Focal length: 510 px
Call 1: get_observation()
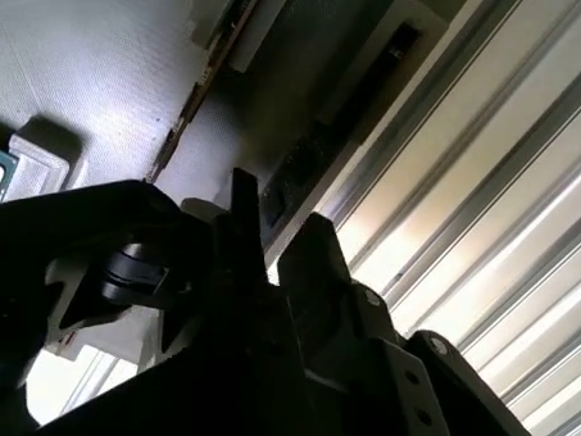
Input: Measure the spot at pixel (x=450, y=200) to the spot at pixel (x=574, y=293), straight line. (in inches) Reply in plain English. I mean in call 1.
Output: ~2.7 inches
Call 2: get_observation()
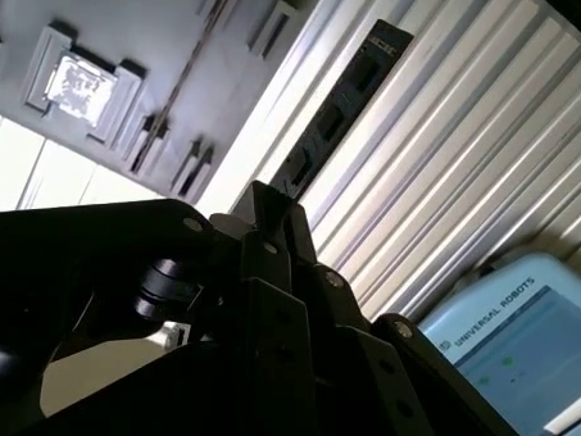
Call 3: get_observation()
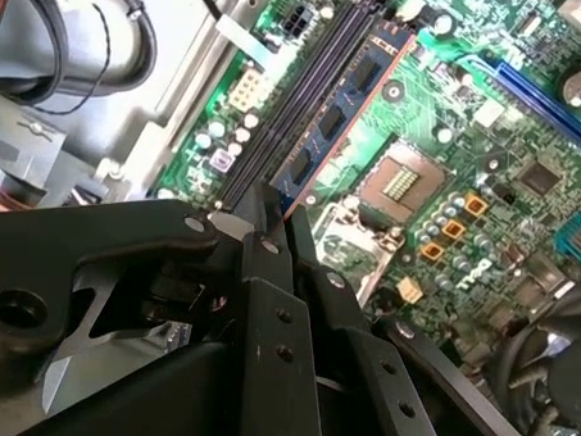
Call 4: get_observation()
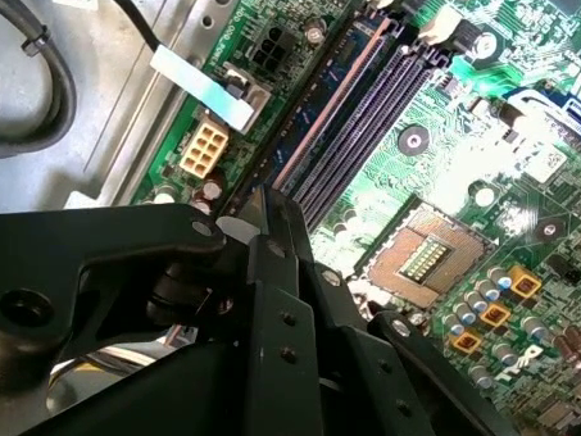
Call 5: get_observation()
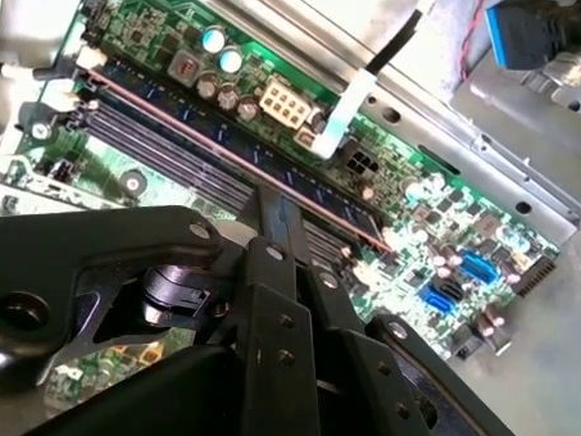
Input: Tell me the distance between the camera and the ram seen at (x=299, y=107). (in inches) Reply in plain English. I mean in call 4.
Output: 6.7 inches, roughly.
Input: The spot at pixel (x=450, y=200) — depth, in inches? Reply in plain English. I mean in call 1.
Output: Roughly 7.0 inches from the viewpoint.
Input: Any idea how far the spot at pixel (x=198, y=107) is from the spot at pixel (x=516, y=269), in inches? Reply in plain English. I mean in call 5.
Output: The distance is about 6.8 inches.
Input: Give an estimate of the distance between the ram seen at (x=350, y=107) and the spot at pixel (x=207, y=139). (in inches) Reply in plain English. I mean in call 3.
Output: Around 4.7 inches, point to point.
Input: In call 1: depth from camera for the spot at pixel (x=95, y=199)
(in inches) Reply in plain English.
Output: 4.1 inches from the camera.
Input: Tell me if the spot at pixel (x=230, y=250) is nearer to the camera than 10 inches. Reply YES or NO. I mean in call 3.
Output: YES.
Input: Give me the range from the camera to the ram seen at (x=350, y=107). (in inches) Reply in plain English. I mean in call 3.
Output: Close to 6.7 inches.
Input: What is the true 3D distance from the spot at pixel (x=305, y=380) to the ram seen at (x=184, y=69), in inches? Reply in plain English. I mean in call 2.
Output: approx 11.3 inches
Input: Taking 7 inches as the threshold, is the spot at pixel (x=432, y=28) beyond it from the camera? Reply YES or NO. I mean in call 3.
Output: YES.
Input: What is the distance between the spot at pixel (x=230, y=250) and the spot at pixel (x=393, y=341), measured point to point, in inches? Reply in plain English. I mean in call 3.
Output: Straight line: 1.7 inches.
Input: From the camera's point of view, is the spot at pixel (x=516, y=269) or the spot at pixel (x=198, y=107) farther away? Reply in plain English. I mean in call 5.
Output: The spot at pixel (x=516, y=269) is further away.
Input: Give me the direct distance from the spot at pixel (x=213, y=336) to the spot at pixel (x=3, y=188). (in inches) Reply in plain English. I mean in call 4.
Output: approx 5.7 inches
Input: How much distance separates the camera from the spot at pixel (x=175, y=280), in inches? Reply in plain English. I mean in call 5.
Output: Roughly 4.3 inches from the viewpoint.
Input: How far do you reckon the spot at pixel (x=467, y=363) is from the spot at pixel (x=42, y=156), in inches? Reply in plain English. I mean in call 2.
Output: My estimate is 14.7 inches.
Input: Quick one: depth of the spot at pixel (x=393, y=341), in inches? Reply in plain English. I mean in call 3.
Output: The camera is 4.5 inches from the spot at pixel (x=393, y=341).
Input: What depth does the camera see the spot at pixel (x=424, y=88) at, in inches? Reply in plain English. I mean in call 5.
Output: That's 9.0 inches.
